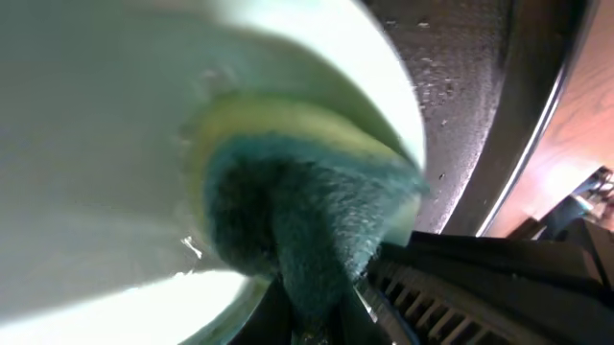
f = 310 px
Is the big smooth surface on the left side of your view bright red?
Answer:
No, it's white or pale grey
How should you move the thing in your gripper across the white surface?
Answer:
Gently, with light, even pressure
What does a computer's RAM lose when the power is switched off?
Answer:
The data stored in it
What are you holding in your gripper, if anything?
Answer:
A yellow and dark green sponge
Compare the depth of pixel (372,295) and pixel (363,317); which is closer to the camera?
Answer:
pixel (363,317)
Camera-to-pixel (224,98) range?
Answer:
about 6.9cm
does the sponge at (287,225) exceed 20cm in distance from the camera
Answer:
no
